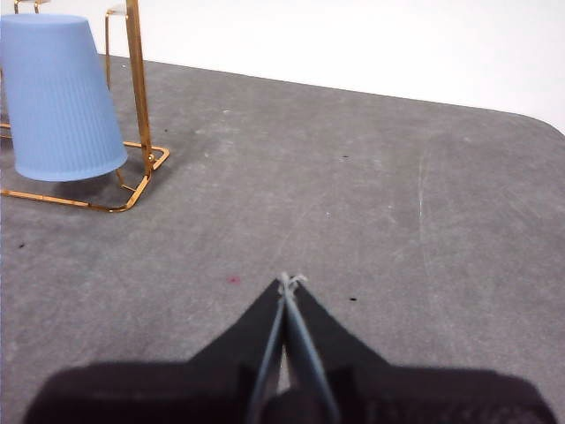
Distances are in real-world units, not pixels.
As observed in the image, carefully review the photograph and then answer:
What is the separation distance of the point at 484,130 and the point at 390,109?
0.484ft

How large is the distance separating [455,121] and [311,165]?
1.061ft

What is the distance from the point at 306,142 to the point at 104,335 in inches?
13.47

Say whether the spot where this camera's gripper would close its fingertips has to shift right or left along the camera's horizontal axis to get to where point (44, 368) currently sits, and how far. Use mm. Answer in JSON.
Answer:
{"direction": "left", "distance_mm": 135}

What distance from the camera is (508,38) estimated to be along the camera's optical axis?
2.145ft

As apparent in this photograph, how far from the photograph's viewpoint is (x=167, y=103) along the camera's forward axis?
56.0cm

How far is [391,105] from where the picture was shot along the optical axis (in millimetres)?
676

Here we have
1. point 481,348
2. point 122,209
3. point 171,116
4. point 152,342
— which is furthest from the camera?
point 171,116

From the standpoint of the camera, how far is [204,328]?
25.5 cm

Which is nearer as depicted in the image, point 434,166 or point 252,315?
point 252,315

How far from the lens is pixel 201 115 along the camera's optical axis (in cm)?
54.1

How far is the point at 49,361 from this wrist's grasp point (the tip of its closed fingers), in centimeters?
17.6

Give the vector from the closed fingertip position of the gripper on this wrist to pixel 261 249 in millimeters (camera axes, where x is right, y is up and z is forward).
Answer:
(-24, -2, 202)

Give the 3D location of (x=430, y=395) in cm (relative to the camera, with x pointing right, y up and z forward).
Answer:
(1.9, -2.5, 5.4)

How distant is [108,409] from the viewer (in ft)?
0.172

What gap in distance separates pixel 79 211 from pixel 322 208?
0.215 m

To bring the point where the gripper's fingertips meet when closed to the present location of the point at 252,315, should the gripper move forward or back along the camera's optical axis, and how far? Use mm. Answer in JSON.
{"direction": "back", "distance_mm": 23}

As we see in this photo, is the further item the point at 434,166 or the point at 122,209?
the point at 434,166

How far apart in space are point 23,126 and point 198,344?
19.5 cm

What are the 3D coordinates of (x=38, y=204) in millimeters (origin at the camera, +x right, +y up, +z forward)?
(-211, 5, 336)

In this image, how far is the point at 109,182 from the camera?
0.379 meters

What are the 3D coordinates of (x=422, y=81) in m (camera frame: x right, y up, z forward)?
(0.236, 0.229, 0.709)

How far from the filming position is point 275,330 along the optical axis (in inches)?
3.87

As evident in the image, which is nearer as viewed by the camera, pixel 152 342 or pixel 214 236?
pixel 152 342

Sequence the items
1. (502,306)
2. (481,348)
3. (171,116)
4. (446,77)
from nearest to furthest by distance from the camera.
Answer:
(481,348)
(502,306)
(171,116)
(446,77)

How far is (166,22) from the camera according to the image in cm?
68.7

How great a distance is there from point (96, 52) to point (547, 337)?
1.264ft
